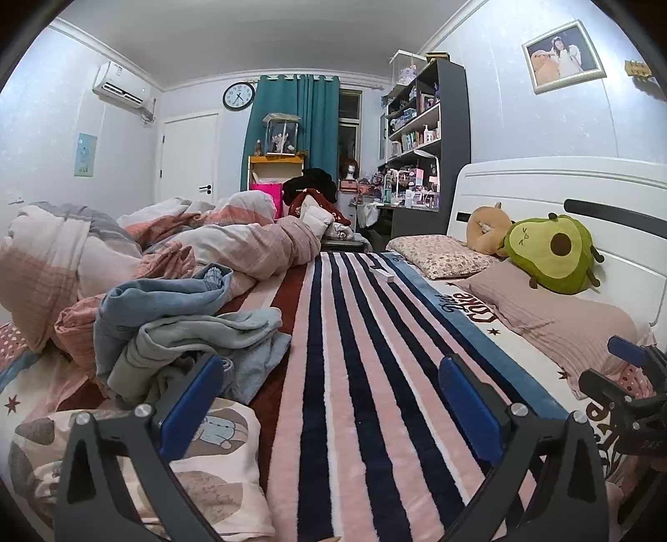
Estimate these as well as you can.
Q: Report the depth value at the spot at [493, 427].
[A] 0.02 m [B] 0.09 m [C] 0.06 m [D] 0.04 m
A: [C] 0.06 m
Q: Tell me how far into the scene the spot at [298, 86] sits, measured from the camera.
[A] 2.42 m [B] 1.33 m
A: [A] 2.42 m
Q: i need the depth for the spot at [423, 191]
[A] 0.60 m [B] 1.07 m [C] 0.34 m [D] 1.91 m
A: [D] 1.91 m
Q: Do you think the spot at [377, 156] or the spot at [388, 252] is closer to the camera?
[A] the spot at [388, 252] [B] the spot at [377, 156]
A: [A] the spot at [388, 252]
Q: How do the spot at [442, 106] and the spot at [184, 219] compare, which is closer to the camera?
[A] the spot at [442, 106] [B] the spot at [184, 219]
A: [B] the spot at [184, 219]
